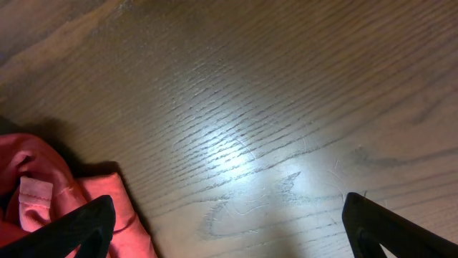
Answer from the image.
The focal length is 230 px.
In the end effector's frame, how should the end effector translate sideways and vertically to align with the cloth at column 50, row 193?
Left by 15.0 centimeters and down by 6.0 centimeters
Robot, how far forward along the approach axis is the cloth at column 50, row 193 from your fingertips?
8.1 centimeters
